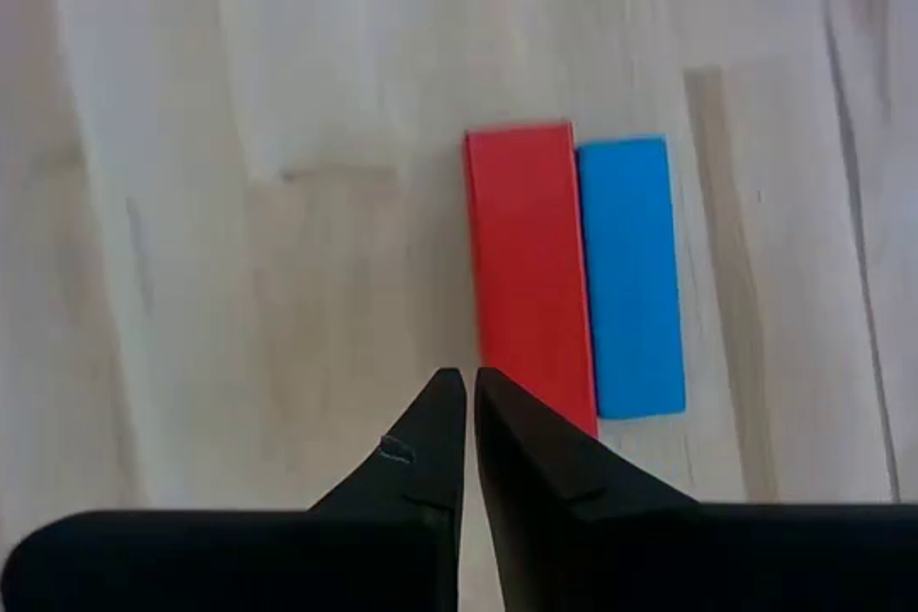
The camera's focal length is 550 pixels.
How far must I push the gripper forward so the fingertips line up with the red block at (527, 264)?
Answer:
4 centimetres
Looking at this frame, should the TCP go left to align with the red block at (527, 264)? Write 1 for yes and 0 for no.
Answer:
0
